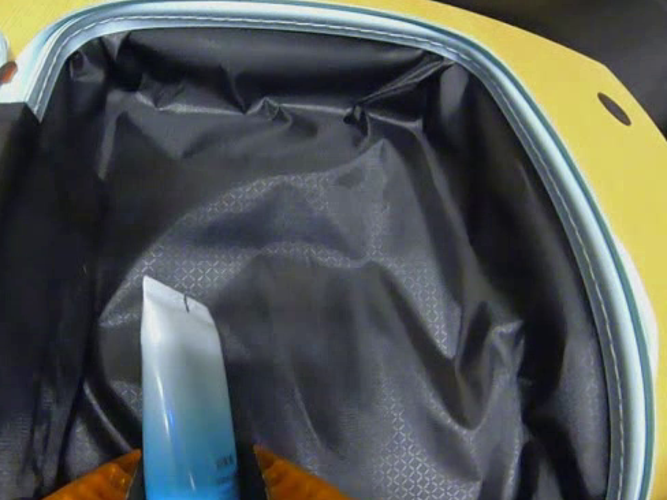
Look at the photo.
**Question:** From the camera, how far is pixel (328, 465) in mm? Answer in JSON.
**Answer:** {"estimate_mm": 155}

**Question:** In this picture, how far from the camera is pixel (308, 43) in mm? Answer in JSON.
**Answer:** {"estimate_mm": 200}

**Question:** Report the depth value at pixel (100, 94). Use mm. Answer in JSON.
**Answer:** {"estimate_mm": 174}

